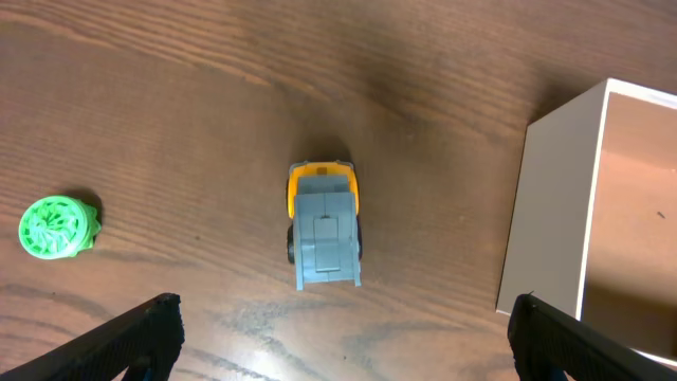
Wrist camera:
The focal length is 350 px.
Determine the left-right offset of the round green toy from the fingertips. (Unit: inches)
9.0 inches left.
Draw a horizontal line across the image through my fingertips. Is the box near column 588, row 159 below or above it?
Above.
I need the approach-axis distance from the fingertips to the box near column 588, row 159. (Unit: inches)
6.2 inches.
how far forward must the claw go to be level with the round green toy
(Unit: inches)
6.5 inches.
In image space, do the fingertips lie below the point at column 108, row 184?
Yes.
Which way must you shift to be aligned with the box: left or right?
Right.
